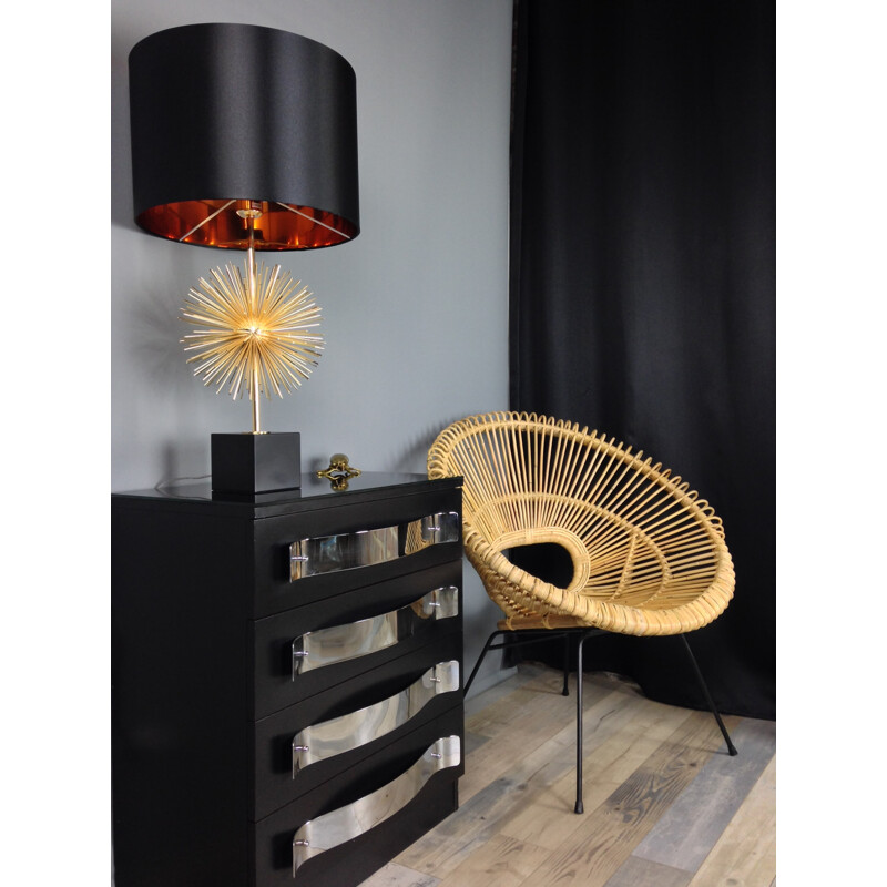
Q: I'm about to grab the rattan chair at <598, 529>. How wide is it, in meters?
A: approximately 0.73 meters
Q: Depth reading at the black metal chair leg at <579, 725>, in meters?
A: approximately 2.53 meters
Q: Can the hand, opened 0.17 meters, get around the spiked gold sculpture at <253, 332>? Return a boolean.
A: false
Q: Quick one: is the black lamp shade at <243, 138> under 0.22 meters wide? Return a boolean.
A: false
Q: Distance from camera: which is greater, the spiked gold sculpture at <253, 332> or the rattan chair at <598, 529>?
A: the rattan chair
